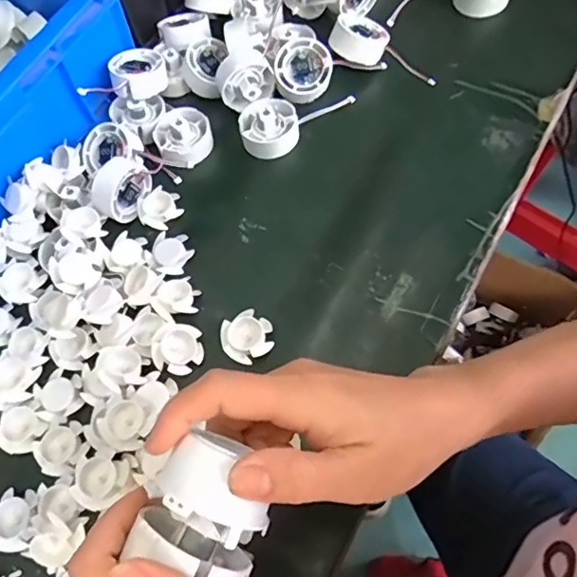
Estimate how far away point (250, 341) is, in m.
0.417
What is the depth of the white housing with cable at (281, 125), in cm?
50.8
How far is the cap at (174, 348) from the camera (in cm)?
41.8
